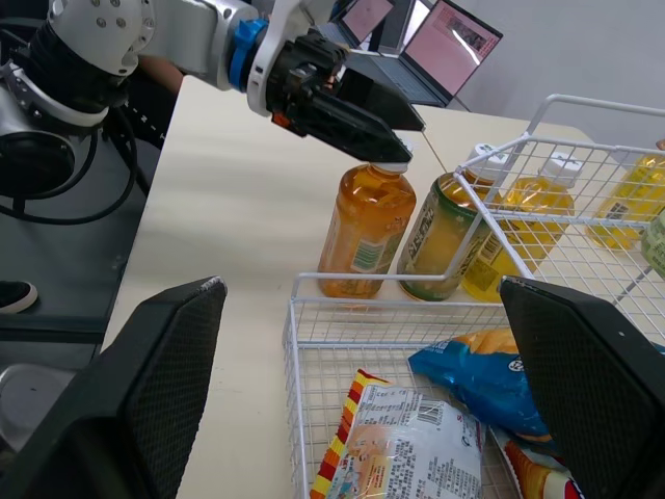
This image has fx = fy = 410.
required jaw opening for the white cap located at column 562, row 168:
26 mm.
distance from camera to the white cap located at column 562, row 168:
310 mm.
